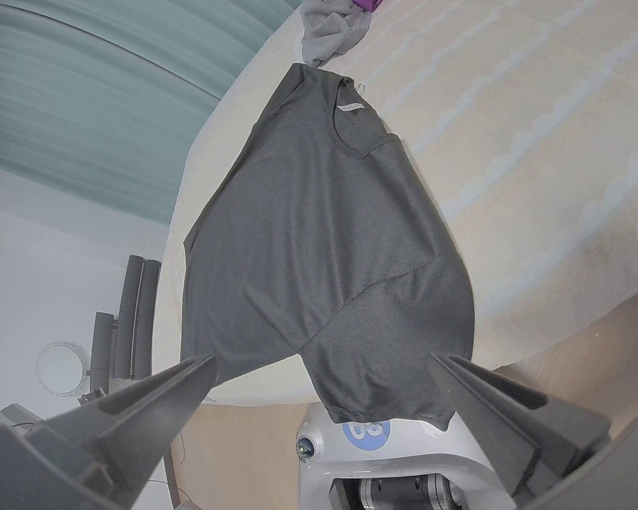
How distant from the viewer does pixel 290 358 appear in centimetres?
25.6

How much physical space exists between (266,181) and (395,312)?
310mm

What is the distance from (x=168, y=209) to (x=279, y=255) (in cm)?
258.1

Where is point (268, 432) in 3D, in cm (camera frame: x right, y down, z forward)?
(-21.1, 76.0, 83.5)

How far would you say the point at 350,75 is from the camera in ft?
0.991

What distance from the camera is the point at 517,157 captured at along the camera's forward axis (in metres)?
0.136

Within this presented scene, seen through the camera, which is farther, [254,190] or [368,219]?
[254,190]

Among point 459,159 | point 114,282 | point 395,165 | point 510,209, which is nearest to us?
point 510,209

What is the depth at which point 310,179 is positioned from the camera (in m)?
0.300

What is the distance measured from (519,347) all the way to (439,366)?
11.3 cm

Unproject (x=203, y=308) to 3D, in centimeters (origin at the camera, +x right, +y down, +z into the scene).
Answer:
(-24.3, 11.6, 45.2)

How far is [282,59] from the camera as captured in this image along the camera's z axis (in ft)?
1.867

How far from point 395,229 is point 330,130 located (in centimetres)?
18.6

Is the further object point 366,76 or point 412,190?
point 366,76

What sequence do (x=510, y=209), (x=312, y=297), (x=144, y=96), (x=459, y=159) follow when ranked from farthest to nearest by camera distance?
(x=144, y=96) > (x=312, y=297) > (x=459, y=159) > (x=510, y=209)

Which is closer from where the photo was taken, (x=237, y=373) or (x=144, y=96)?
(x=237, y=373)

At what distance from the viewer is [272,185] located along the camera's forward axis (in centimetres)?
36.8

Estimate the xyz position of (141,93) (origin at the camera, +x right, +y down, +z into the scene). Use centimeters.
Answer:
(-126.9, -112.7, 114.8)

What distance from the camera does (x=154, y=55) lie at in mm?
956

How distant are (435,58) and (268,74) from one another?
61.1 cm

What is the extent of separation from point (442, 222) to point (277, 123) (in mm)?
370

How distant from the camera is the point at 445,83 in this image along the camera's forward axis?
18.9 cm

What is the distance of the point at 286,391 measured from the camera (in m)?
0.262
